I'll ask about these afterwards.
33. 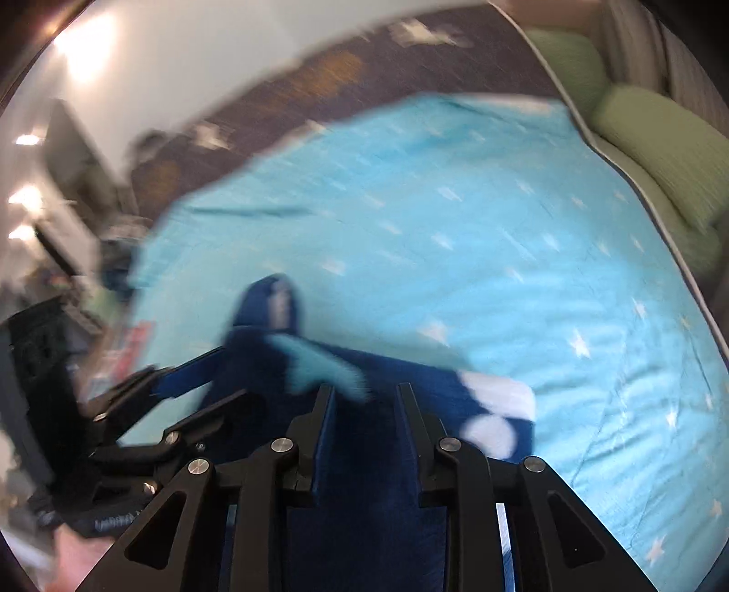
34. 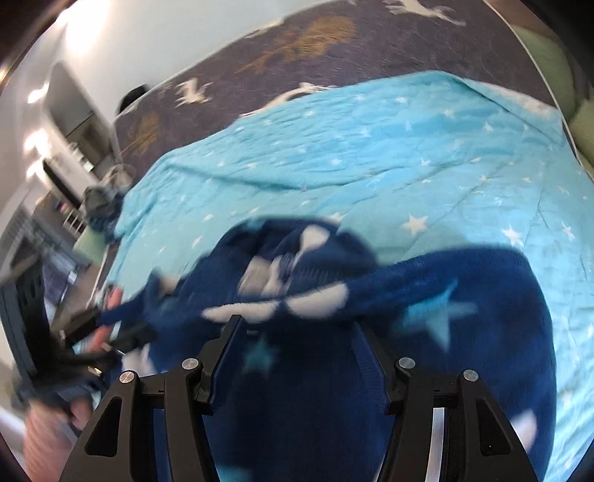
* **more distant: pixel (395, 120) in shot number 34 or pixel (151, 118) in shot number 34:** pixel (151, 118) in shot number 34
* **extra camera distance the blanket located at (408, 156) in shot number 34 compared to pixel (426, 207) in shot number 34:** 0.138 m
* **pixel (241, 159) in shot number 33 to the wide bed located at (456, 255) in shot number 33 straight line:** 0.876 m
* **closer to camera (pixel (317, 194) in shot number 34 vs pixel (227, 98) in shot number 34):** pixel (317, 194) in shot number 34
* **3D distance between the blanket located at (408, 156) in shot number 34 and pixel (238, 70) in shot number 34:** 0.681 m
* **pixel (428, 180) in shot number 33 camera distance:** 0.391 m
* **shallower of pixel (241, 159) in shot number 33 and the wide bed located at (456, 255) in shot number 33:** the wide bed located at (456, 255) in shot number 33
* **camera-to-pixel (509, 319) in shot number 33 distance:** 0.212 m
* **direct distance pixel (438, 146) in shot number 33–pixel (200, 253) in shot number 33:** 0.676 m
